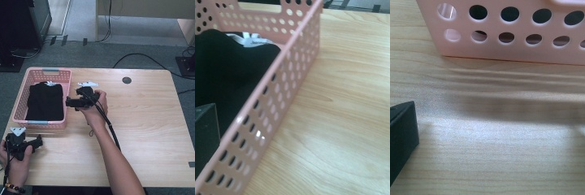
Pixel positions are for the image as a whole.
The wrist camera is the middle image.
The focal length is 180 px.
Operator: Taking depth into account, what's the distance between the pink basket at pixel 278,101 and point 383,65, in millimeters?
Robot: About 146 mm.
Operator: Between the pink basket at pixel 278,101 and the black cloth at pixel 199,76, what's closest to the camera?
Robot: The pink basket.
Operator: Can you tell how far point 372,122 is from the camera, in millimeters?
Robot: About 189 mm.
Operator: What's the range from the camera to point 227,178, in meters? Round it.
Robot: About 0.14 m.
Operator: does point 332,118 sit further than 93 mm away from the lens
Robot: Yes.
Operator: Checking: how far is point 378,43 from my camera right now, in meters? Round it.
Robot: About 0.25 m.
